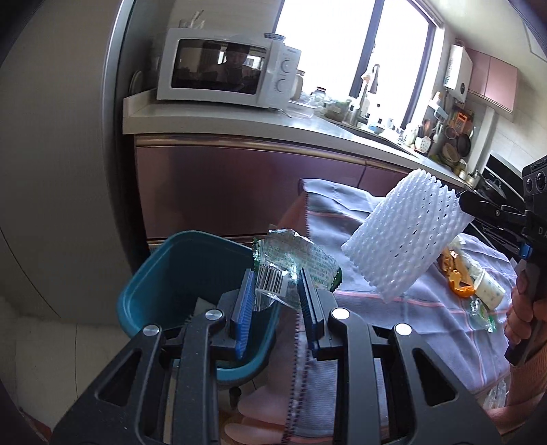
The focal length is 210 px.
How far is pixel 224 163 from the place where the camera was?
51.3cm

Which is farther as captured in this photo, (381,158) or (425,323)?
(381,158)

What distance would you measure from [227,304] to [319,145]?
1.860 ft

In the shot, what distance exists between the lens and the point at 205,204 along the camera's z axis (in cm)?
56.8

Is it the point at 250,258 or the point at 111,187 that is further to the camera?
the point at 111,187

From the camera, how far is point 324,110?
1.039 m

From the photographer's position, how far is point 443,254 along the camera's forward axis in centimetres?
29.3

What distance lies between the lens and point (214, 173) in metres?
0.521

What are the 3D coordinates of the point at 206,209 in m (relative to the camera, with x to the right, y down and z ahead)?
(-0.199, -0.032, 0.581)

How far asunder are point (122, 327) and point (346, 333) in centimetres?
23.3

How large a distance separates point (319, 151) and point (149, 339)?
617 millimetres

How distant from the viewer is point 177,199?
1.729 ft

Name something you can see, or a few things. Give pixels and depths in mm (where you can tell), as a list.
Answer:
- microwave [226,68]: 519 mm
- small green wrapper [482,313]
- teal trash bin [178,270]: 323 mm
- clear green-printed plastic wrapper [294,264]
- paper cup [489,288]

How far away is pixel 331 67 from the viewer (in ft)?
3.435

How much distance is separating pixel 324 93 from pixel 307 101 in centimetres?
12.7

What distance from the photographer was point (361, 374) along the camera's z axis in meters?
0.047

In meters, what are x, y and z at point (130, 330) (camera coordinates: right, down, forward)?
(-0.158, 0.119, 0.165)

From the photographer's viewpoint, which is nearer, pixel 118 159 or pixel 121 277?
pixel 118 159
